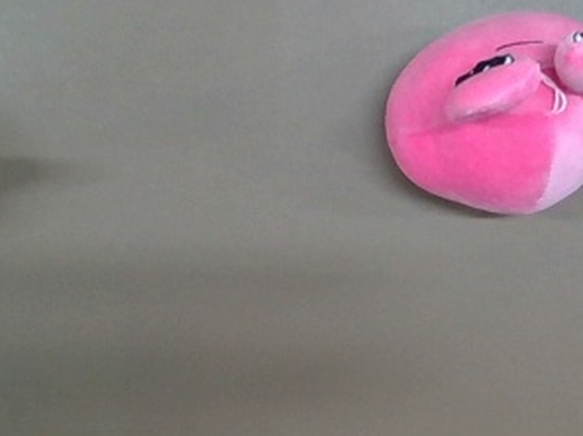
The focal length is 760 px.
does the surface at 126,413 sit further than 1600 millimeters away from the lens
Yes or no?

no

Is it more than 300 millimeters from the camera to the surface at 83,97? Yes or no?

yes

In the actual world, the surface at 126,413 is how far from the surface at 411,40?

427 millimeters

Please tell me whether the surface at 395,122 or the surface at 36,433 is farther from the camera.

the surface at 36,433

What's the distance between the surface at 505,376 and the surface at 377,120?

258 millimeters

1100 millimeters: is the surface at 505,376 farther than that from the camera? Yes or no?

no

Measure the surface at 83,97 to the surface at 36,433, straight line.

317 millimeters

